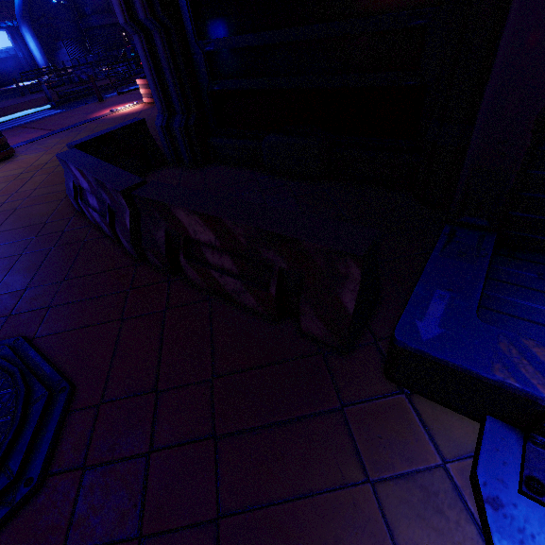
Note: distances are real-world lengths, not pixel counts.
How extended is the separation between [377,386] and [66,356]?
2666 millimetres

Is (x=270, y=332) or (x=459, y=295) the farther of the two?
(x=270, y=332)

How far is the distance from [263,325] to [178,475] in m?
1.26

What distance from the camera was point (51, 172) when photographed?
269 inches

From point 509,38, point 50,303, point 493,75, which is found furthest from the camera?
point 50,303

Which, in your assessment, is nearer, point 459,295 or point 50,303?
point 459,295

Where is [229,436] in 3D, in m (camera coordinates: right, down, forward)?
(-0.29, 1.10, 2.00)

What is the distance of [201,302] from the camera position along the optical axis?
118 inches

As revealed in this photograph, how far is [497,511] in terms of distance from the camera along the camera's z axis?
1.50m

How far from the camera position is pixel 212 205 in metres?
2.64

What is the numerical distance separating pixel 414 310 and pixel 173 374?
74.0 inches

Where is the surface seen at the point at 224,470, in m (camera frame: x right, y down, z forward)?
(-0.30, 1.23, 1.85)

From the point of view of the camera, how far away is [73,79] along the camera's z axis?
27.3m

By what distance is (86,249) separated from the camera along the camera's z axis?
405 cm

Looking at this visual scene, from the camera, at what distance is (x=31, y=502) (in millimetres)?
1829

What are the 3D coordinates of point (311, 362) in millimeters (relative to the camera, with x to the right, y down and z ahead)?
(297, 700, 2356)

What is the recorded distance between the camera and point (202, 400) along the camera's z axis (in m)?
2.22

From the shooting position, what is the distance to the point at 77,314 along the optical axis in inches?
122

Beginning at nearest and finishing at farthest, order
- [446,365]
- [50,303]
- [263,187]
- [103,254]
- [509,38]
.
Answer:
[446,365] < [509,38] < [50,303] < [103,254] < [263,187]

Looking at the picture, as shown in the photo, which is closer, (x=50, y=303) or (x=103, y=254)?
(x=50, y=303)

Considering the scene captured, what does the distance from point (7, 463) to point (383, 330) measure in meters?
2.84

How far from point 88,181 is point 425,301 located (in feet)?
14.0

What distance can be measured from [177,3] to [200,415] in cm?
568
